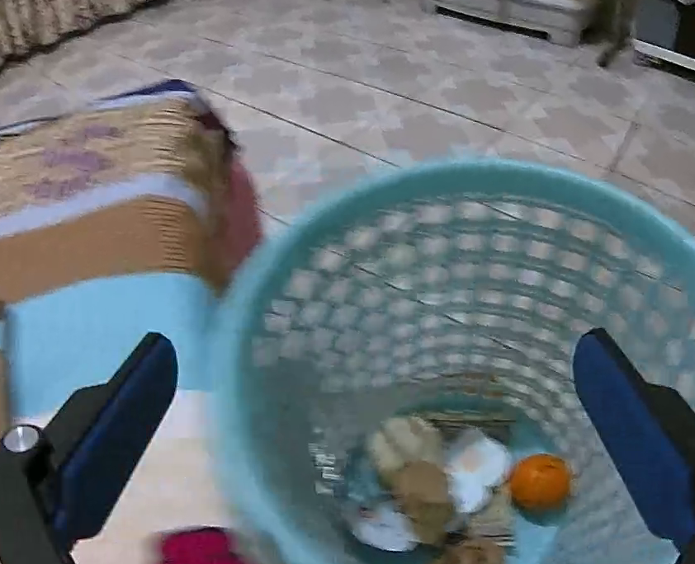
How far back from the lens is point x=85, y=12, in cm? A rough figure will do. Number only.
205
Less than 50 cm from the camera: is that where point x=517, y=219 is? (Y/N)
Y.
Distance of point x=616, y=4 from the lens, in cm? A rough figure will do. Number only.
158
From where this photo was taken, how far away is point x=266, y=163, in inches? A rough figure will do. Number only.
47
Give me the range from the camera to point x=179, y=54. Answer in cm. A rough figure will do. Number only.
177
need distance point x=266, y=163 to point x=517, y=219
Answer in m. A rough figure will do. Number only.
0.98
